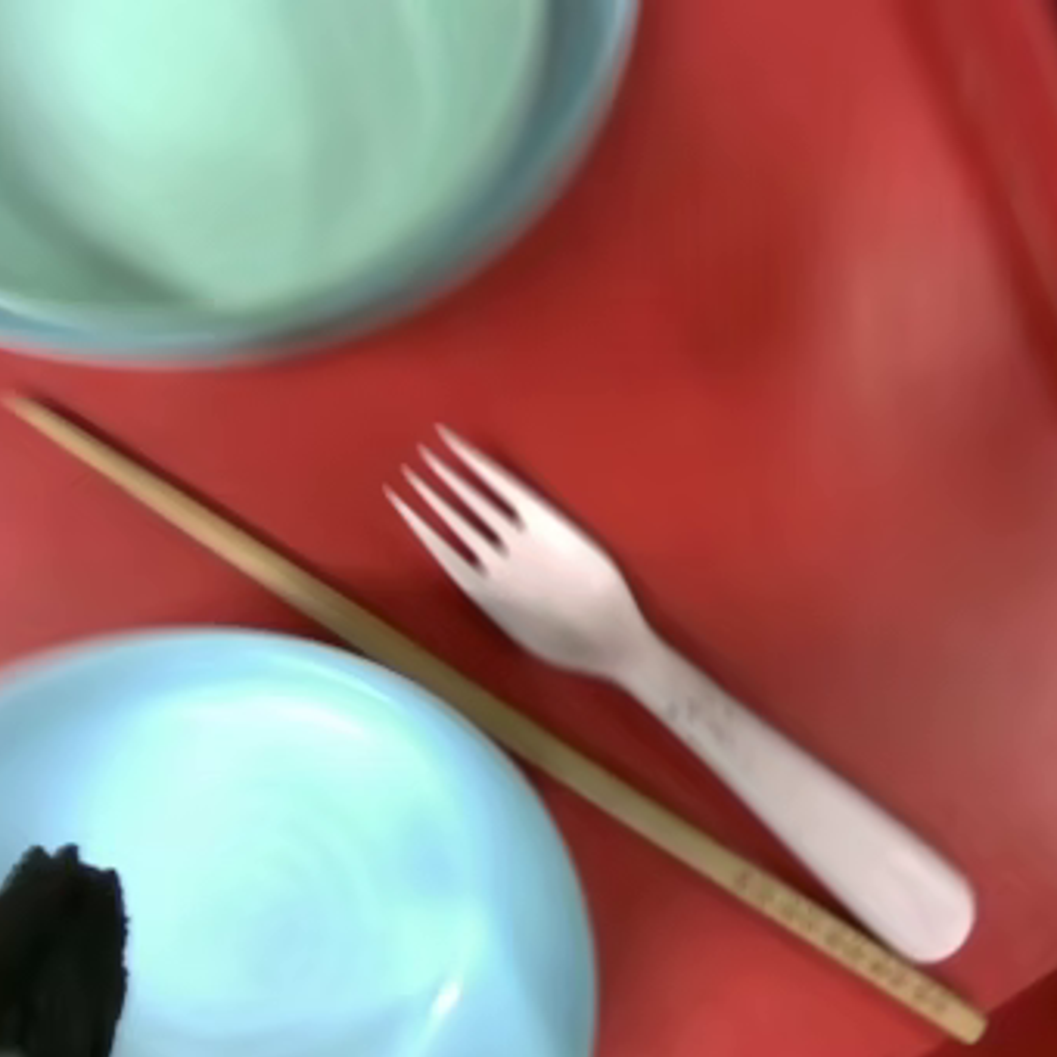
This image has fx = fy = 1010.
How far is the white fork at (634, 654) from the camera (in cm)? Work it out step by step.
Physical size ≈ 16.0 cm
Endpoints: (404, 466), (972, 931)
Size in the image = √((972 − 404)² + (931 − 466)²) = 734 px
Distance = focal length × physical size ÷ size in the image = 1010 × 16.0 ÷ 734 = 22.0 cm
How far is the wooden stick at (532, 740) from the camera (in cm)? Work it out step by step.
Physical size ≈ 23.9 cm
Endpoints: (14, 399), (977, 1034)
Size in the image = √((977 − 14)² + (1034 − 399)²) = 1154 px
Distance = focal length × physical size ÷ size in the image = 1010 × 23.9 ÷ 1154 = 20.9 cm
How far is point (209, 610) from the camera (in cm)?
19.4
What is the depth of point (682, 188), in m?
0.220
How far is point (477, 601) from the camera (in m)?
0.201
